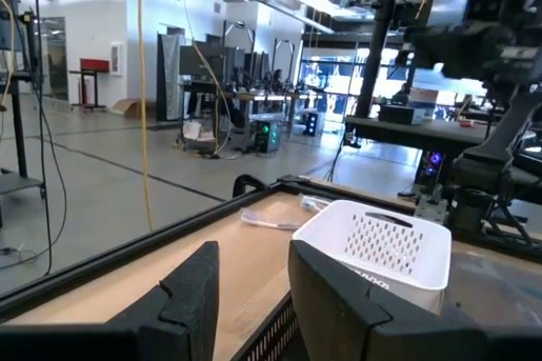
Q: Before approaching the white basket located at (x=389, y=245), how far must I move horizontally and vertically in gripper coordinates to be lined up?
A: 21.8 centimetres right / 16.9 centimetres down
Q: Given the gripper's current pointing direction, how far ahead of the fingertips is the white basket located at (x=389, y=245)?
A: Approx. 31.3 centimetres
